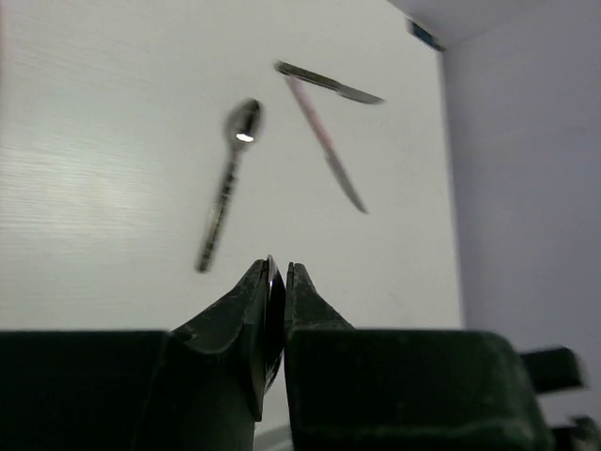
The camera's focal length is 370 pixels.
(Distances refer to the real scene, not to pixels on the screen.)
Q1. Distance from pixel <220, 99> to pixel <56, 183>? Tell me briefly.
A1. Approximately 201 millimeters.

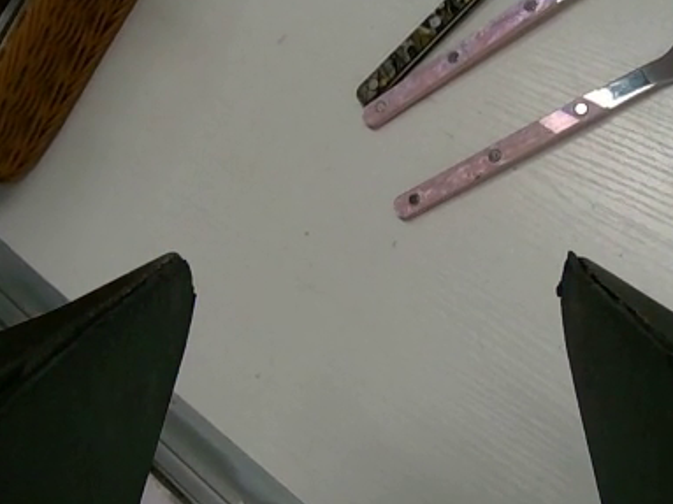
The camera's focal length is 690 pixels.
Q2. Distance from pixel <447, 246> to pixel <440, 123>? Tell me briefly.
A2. Approximately 64 millimeters.

